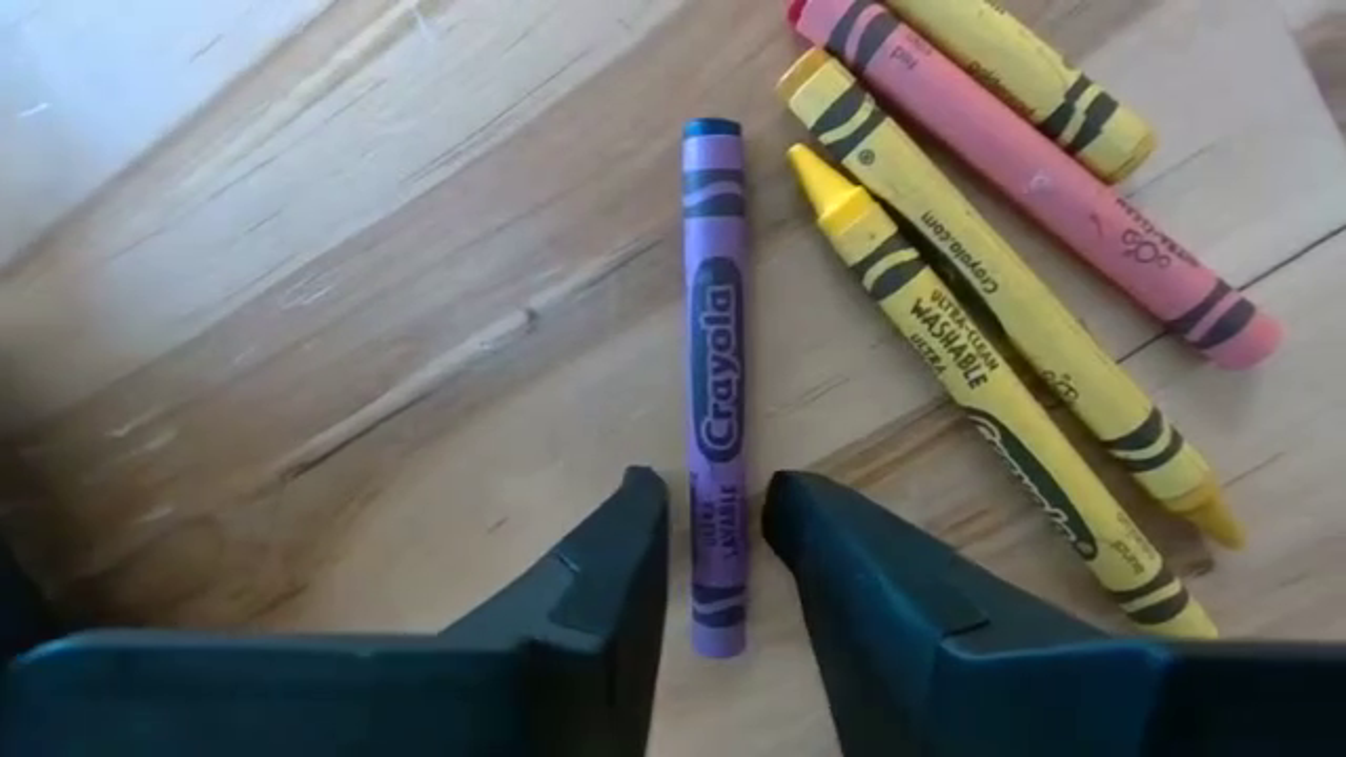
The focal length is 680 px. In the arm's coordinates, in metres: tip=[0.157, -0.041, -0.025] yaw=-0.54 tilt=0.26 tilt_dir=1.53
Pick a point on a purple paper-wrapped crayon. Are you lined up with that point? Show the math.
Purple paper-wrapped crayon: at (716, 379)
Spot straight below the gripper: (740, 502)
Offset right in the picture ≈ -0.003 m
Offset up in the picture ≈ 0.021 m
Picture right, in the arm's axes = (cos(yaw), sin(yaw)) = (cos(-0.54), sin(-0.54)) = (0.858, -0.514)
Picture up, in the arm's axes = (-sin(yaw), cos(yaw)) = (0.514, 0.858)
Move = offset right · picture right + offset up · picture up = -0.003 · (0.858, -0.514) + 0.021 · (0.514, 0.858) = (0.008, 0.020) m
New position = tip + move = (0.157, -0.041) + (0.008, 0.020) = (0.165, -0.021) m
Length of the move = √(0.008² + 0.020²) = 0.022 m
Lined up (within 0.02 m)? 0.022 ≥ 0.02, so no
